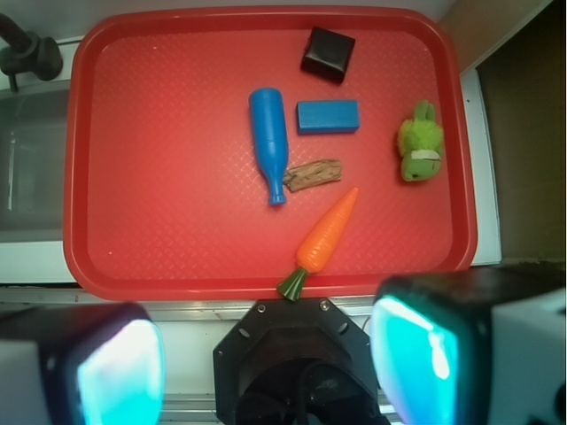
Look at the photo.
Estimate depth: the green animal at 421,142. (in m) about 0.275 meters
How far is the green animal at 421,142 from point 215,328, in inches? about 10.7 inches
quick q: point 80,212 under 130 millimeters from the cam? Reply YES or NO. NO
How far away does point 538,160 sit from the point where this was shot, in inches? about 10.1 inches
